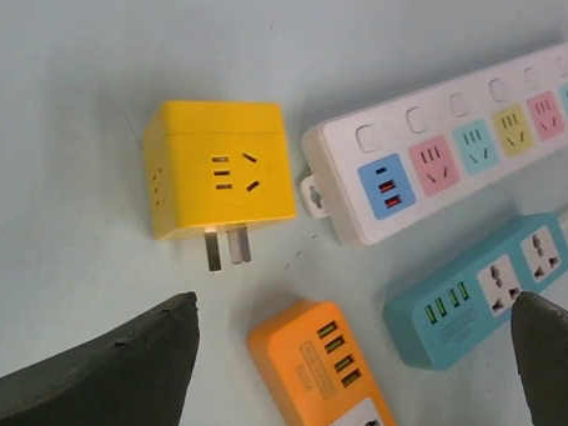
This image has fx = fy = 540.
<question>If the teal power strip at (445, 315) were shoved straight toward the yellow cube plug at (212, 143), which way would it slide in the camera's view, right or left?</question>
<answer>left</answer>
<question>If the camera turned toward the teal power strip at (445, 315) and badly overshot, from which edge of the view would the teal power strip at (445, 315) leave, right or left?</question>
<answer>left</answer>
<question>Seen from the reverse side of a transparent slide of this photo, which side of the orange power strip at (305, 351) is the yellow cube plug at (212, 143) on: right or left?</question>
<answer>right</answer>
